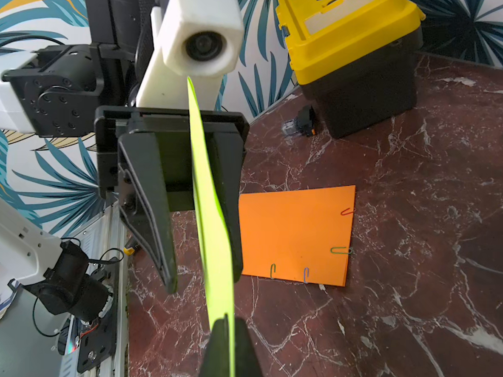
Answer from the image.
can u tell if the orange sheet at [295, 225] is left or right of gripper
right
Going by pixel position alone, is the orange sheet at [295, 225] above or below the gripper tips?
above
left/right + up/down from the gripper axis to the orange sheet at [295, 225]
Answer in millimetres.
right 102 millimetres; down 181 millimetres
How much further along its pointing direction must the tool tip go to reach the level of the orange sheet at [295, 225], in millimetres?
approx. 298 millimetres
